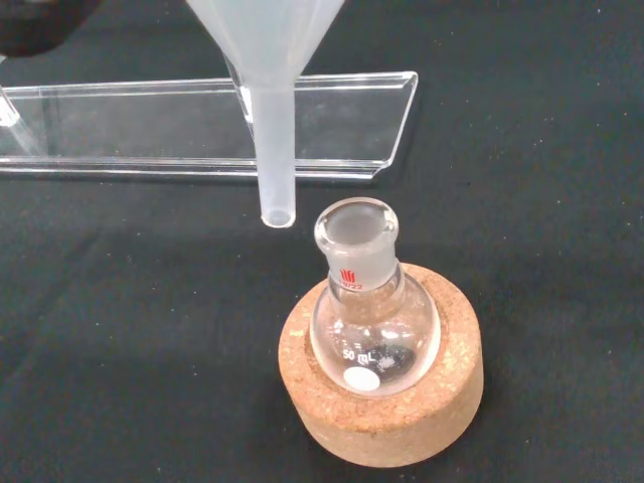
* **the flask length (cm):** 7.0
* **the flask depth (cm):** 20.9
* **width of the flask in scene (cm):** 4.2
